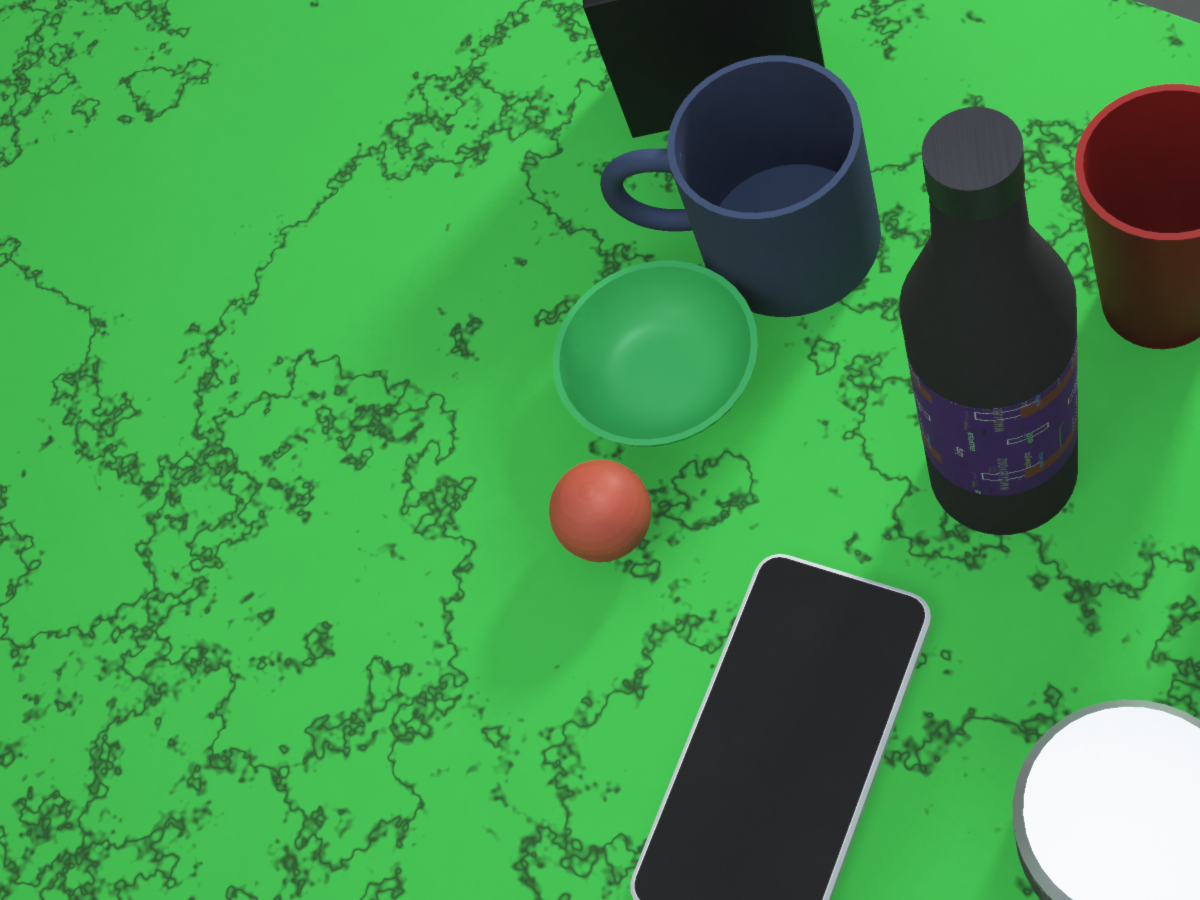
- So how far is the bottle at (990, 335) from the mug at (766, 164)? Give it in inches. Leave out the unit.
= 9.9
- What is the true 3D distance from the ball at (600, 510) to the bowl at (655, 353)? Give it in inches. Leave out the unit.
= 3.9
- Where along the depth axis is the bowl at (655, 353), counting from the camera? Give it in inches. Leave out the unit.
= 31.7
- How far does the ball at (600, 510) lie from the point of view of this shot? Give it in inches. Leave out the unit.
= 29.1
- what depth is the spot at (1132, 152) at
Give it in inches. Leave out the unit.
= 28.1
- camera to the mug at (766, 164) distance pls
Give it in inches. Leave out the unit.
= 32.7
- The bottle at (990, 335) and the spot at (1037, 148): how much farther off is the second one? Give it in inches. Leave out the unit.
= 8.2
